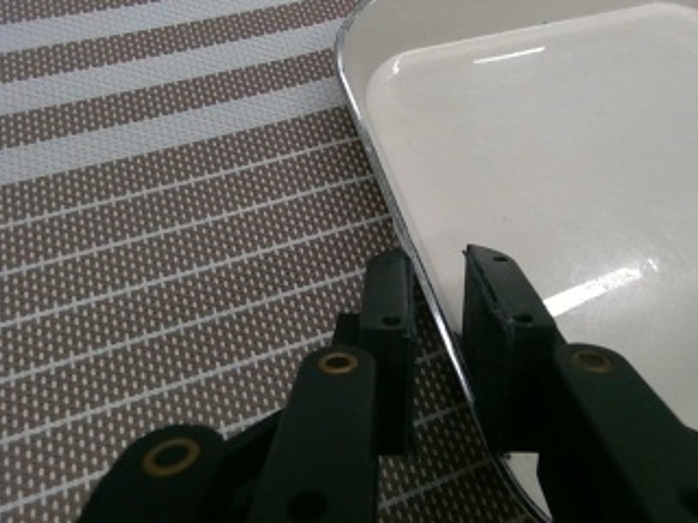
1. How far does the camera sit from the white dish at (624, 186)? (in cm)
12.6
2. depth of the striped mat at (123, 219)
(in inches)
4.8
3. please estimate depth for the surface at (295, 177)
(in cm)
12.6
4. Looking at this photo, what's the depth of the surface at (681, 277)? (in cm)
11.4
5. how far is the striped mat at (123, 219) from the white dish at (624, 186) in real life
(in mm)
133
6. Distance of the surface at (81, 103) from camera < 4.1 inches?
No
